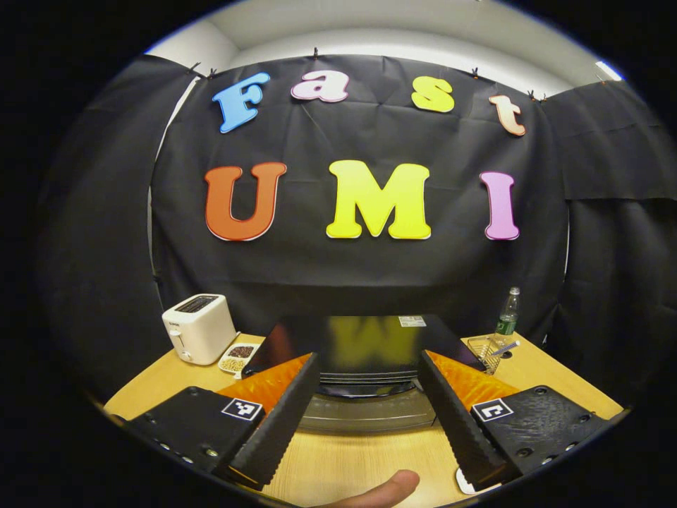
Identify the one closer to the camera: the electric oven located at [362, 349] or the white toaster located at [198, 327].
Answer:
The electric oven.
How much extra distance from the camera does point [277, 282] have compared with point [297, 393] in cm?
Answer:
58.9cm.
Say which is nearer to the lens: point [368, 361] or point [433, 163].
Answer:
Point [368, 361].
I'm checking: point [341, 274] further than 100cm from the camera? Yes or no?
Answer:
No.
What distance separates point [341, 274] from the electric oven located at [362, 349] in cm?
Answer:
40.6cm.
